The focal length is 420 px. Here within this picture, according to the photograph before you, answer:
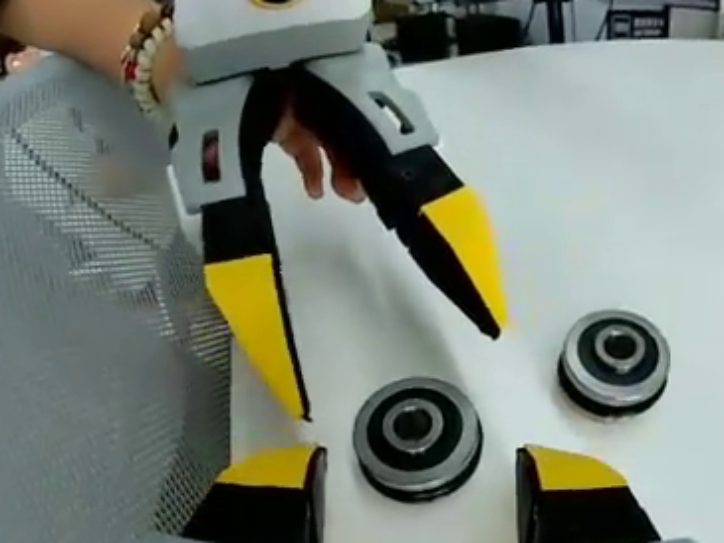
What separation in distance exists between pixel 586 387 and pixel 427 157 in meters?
0.097

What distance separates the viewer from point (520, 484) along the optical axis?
4.09 inches

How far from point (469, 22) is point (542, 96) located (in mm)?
2156

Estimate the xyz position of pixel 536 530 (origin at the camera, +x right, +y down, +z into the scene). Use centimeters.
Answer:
(3.5, 5.7, 7.3)

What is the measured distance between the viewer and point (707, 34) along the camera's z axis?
1.335 m

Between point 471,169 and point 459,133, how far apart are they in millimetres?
66

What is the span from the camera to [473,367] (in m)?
0.164

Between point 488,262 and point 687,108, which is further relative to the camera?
point 687,108

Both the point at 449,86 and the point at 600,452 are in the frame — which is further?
the point at 449,86

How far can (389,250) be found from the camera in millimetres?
232

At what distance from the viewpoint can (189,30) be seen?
0.114 m

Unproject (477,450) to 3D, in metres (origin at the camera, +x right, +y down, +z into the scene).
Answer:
(0.036, 0.060, 0.127)

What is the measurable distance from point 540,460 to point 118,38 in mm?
282

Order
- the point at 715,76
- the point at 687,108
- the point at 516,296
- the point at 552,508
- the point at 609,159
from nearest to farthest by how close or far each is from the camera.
the point at 552,508
the point at 516,296
the point at 609,159
the point at 687,108
the point at 715,76

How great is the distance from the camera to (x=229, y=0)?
0.110m

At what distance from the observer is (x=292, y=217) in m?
0.282

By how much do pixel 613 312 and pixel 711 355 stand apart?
5.4 cm

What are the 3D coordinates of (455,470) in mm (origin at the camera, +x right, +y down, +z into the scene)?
(27, 63, 119)

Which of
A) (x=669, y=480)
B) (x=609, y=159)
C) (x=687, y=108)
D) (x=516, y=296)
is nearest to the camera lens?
(x=669, y=480)

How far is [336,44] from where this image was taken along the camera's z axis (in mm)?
141

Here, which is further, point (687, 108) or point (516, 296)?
point (687, 108)

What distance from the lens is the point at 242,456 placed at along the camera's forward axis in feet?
0.507

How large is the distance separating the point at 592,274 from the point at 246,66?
0.180 meters
